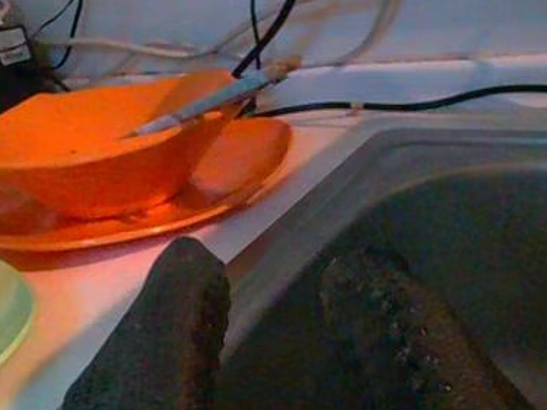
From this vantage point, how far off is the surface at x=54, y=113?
Depth: 42.0 cm.

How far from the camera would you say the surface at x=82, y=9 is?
Somewhere near 60.2 cm.

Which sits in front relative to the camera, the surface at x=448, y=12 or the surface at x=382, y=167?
That would be the surface at x=382, y=167.

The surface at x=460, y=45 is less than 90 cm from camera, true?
yes

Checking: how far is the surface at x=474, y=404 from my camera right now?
Somewhere near 6.3 cm.

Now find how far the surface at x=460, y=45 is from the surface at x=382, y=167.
I'd say 13.2 cm.

